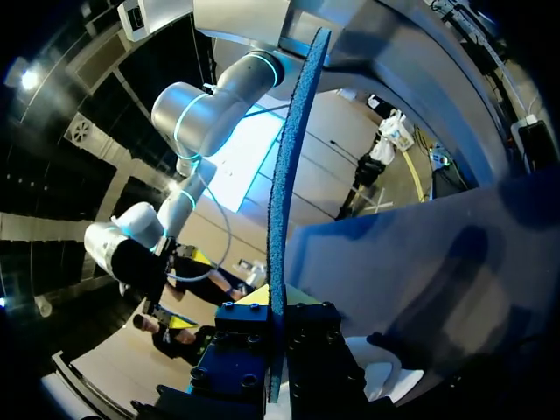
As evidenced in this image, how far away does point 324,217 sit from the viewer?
7.447ft

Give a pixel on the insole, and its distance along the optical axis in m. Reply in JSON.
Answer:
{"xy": [284, 211], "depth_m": 0.069}

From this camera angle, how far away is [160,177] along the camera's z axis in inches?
167.97

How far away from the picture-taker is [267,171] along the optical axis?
2130 mm

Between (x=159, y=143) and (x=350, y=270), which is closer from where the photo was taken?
(x=350, y=270)

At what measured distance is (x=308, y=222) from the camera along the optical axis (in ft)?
7.374

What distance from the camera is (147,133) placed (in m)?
3.465

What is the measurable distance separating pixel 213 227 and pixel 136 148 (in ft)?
12.078

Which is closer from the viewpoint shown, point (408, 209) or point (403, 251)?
point (403, 251)

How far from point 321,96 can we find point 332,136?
63.3 centimetres

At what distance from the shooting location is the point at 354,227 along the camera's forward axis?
45.9 cm

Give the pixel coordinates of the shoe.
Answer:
(385, 377)

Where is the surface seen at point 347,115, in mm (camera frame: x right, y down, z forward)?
(987, -1404, 2240)

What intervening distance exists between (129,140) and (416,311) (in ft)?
18.301

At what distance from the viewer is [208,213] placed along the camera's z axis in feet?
7.104

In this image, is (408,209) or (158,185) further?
(158,185)

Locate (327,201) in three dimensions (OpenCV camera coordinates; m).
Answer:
(0.620, -0.161, 2.280)

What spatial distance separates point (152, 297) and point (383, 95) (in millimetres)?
739

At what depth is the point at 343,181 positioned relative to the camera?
7.438ft
